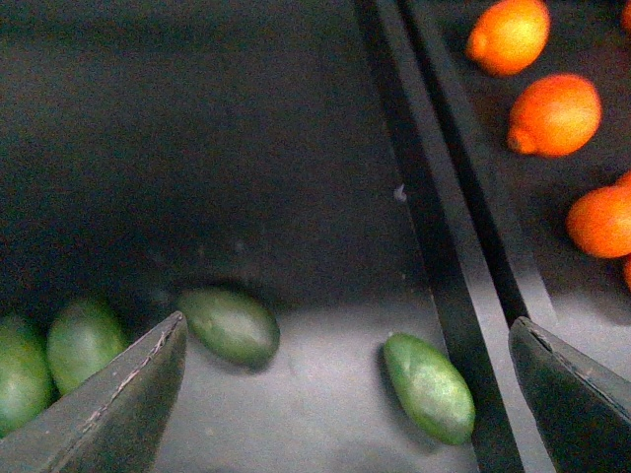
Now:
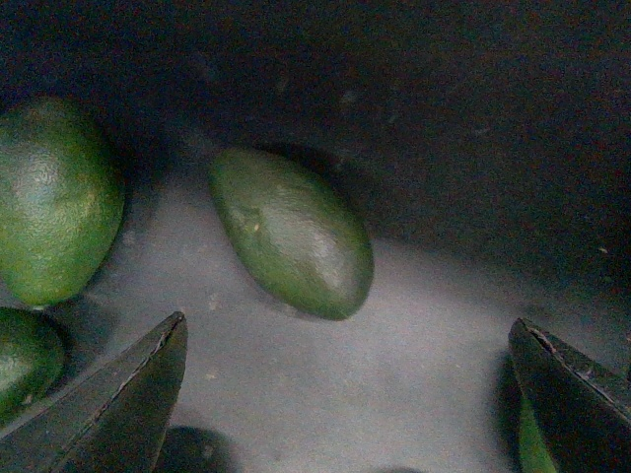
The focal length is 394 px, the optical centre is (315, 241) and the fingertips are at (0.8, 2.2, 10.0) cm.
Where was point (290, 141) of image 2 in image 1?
[215, 277]
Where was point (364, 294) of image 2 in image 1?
[277, 343]
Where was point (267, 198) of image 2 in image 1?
[212, 309]
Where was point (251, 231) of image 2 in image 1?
[208, 328]
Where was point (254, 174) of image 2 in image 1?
[202, 300]
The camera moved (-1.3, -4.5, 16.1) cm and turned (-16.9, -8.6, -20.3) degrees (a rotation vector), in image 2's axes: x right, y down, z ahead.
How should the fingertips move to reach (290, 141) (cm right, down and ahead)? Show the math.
Match in image 1: (215, 277)
Lens distortion: small
With the camera's turn undone = (215, 277) rotated by (16.9, 8.6, 20.3) degrees = (288, 135)
Disparity in y = 135 - 141 = -6 px, too small to triangulate
Estimated depth ~ 21.4 cm
Right of the camera = (x - centre x) * depth / focal length = (290 - 315) * 21.4 / 394 = -1.4 cm
Down from the camera = (y - centre y) * depth / focal length = (141 - 241) * 21.4 / 394 = -5.4 cm
Offset = (right, down, depth) - fingertips = (-1.4, -5.4, 21.4) - (0.8, 2.2, 10.0) = (-2.2, -7.6, 11.4) cm
If I closed now, would that point be between the fingertips? no
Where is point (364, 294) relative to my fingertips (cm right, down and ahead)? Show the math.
Match in image 1: (277, 343)
Lens distortion: small
With the camera's turn undone = (277, 343) rotated by (16.9, 8.6, 20.3) degrees = (324, 218)
Disparity in y = 218 - 294 = -76 px
Pixels from centre = 218 - 241 = -23 px
Depth = (focal length * move down - pixels from centre * move ahead) / disparity = (394 * (-4.5) - (-23) * 16.1) / (-76) = (-1773 - (-370.3)) / (-76) = -1402.7 / (-76) = 18.5 cm
Right of the camera = (x - centre x) * depth / focal length = (364 - 315) * 18.5 / 394 = 2.3 cm
Down from the camera = (y - centre y) * depth / focal length = (294 - 241) * 18.5 / 394 = 2.5 cm
Offset = (right, down, depth) - fingertips = (2.3, 2.5, 18.5) - (0.8, 2.2, 10.0) = (1.5, 0.3, 8.5) cm
If I closed now, would that point be between the fingertips? no
